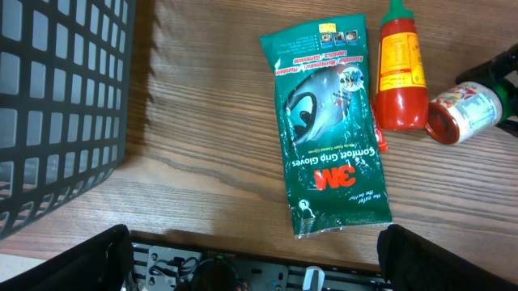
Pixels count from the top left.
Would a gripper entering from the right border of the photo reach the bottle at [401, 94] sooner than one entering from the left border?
yes

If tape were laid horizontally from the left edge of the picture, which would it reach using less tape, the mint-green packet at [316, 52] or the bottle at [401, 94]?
the mint-green packet

